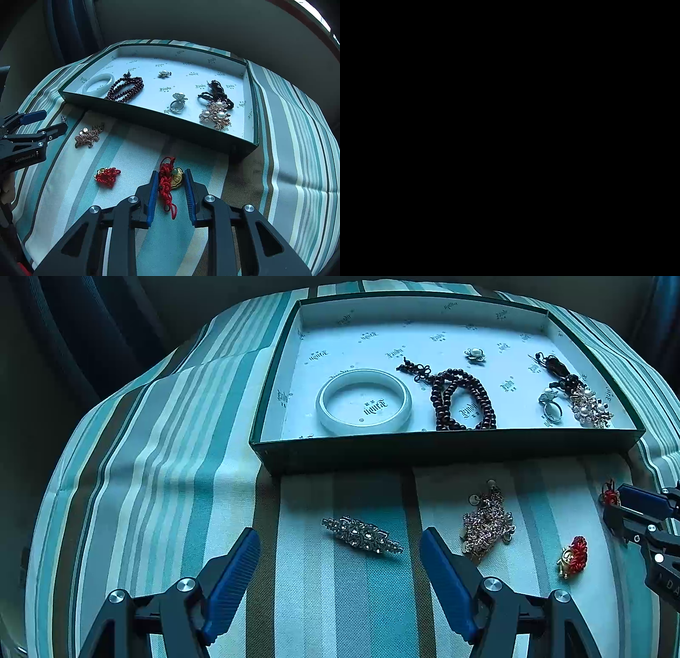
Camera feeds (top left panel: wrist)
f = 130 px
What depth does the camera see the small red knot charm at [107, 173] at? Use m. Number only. 0.118
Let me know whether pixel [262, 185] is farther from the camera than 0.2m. Nope.
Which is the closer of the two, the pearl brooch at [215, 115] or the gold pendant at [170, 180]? gold pendant
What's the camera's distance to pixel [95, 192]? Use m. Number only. 0.118
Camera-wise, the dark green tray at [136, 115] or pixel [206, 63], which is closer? dark green tray at [136, 115]
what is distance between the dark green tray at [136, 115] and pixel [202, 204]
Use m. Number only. 0.116
